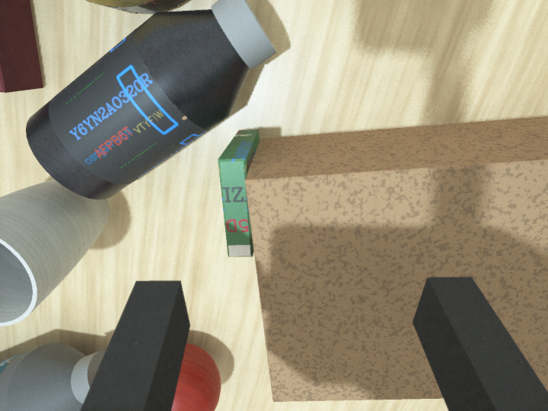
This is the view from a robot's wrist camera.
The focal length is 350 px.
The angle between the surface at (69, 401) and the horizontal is 35°.
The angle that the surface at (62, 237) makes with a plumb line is 2°.
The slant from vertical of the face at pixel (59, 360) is 8°.
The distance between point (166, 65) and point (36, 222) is 0.091 meters.
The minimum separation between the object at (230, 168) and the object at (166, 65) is 0.010 meters.
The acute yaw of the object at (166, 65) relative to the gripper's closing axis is 33°.
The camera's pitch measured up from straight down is 23°.
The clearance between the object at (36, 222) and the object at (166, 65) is 0.017 meters.
